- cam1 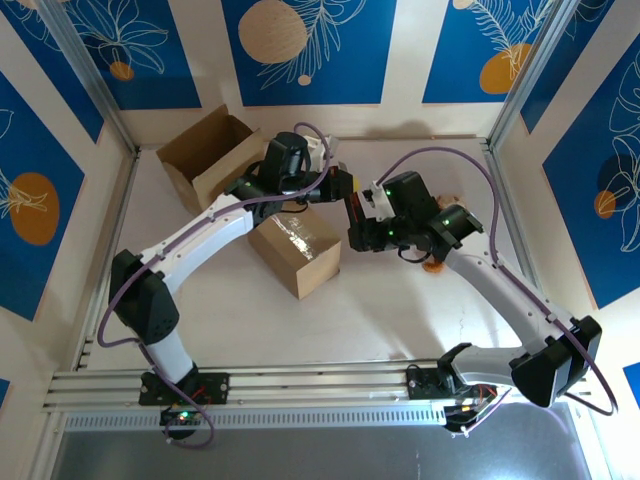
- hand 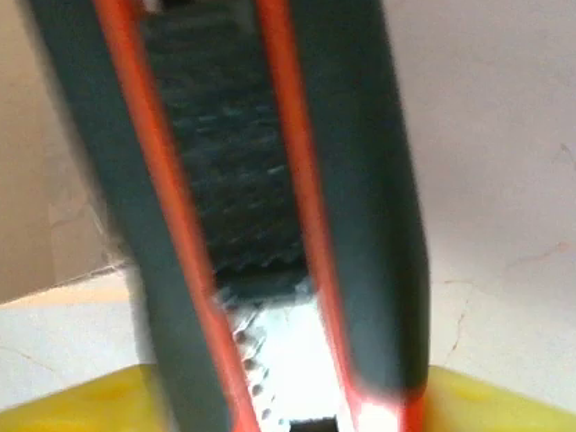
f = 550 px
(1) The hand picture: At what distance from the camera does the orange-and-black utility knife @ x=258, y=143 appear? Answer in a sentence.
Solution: The depth is 5.7 centimetres.
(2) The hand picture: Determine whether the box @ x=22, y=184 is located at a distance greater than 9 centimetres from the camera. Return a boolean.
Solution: true
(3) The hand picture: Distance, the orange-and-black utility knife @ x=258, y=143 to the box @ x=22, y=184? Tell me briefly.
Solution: approx 16.8 centimetres
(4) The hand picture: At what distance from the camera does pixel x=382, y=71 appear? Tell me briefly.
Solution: About 5.7 centimetres from the camera.
